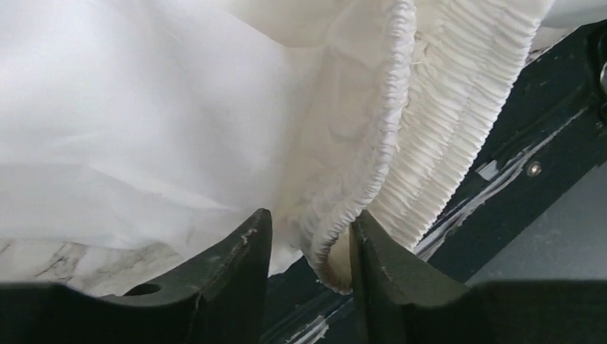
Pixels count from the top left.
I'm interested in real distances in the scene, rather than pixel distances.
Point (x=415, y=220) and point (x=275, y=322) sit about 13.3 cm from each other.
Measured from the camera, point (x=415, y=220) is 13.7 cm away.
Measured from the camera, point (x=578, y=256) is 33.4 cm away.
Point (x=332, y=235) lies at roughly 13.1 cm from the camera.
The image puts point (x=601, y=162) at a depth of 31.0 cm.
